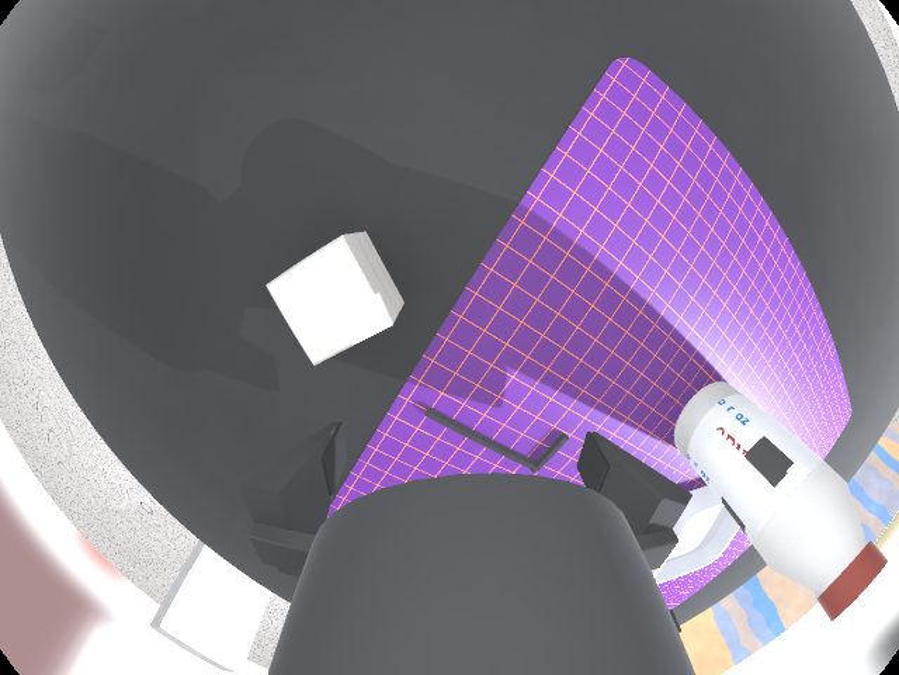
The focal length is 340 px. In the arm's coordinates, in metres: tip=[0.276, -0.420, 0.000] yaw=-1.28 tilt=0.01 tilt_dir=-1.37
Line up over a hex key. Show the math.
Hex key: at (496, 445)
Spot straight below the gripper: (463, 417)
Gap right in the image ≈ 0.016 m
Gap up in the image ≈ -0.013 m
Image right, in the arm's axes = (cos(yaw), sin(yaw)) = (cos(-1.28), sin(-1.28)) = (0.287, -0.958)
Image up, in the arm's axes = (-sin(yaw), cos(yaw)) = (0.958, 0.287)
Move = gap right · image right + gap up · image up = 0.016 · (0.287, -0.958) + (-0.013) · (0.958, 0.287) = (-0.008, -0.019) m
Goal = tip + move = (0.276, -0.420) + (-0.008, -0.019) = (0.268, -0.439) m
Length of the move = √((-0.008)² + (-0.019)²) = 0.021 m
Lined up already (within 0.02 m)? 0.021 ≥ 0.02, so no
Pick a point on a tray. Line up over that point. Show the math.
Tray: at (698, 536)
Spot straight below the gripper: (463, 417)
Gap right in the image ≈ 0.198 m
Gap up in the image ≈ -0.119 m
Image right, in the arm's axes = (cos(yaw), sin(yaw)) = (cos(-1.28), sin(-1.28)) = (0.287, -0.958)
Image up, in the arm's axes = (-sin(yaw), cos(yaw)) = (0.958, 0.287)
Move = gap right · image right + gap up · image up = 0.198 · (0.287, -0.958) + (-0.119) · (0.958, 0.287) = (-0.057, -0.224) m
Goal = tip + move = (0.276, -0.420) + (-0.057, -0.224) = (0.219, -0.644) m
Length of the move = √((-0.057)² + (-0.224)²) = 0.231 m
Lined up already (within 0.02 m)? 0.231 ≥ 0.02, so no
